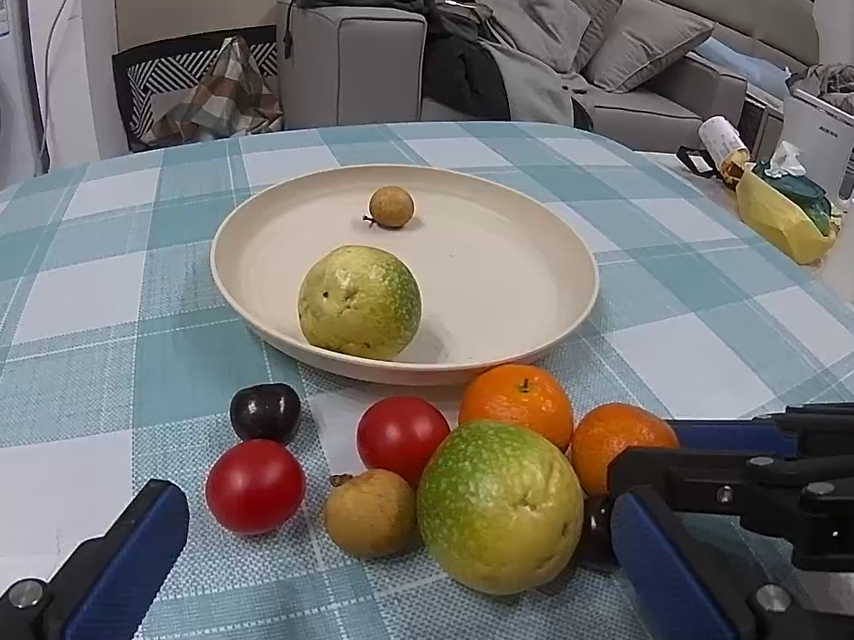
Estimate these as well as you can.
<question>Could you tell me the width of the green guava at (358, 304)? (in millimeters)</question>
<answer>Around 47 mm</answer>
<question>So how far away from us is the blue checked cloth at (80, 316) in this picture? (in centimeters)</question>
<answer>Around 23.5 cm</answer>
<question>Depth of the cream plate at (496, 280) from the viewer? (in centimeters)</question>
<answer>Around 27.4 cm</answer>
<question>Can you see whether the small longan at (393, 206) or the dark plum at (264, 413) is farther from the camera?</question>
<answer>The small longan</answer>
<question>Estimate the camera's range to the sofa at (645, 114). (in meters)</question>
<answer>Around 1.164 m</answer>
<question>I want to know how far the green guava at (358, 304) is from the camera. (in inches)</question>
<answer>Around 7.2 in</answer>
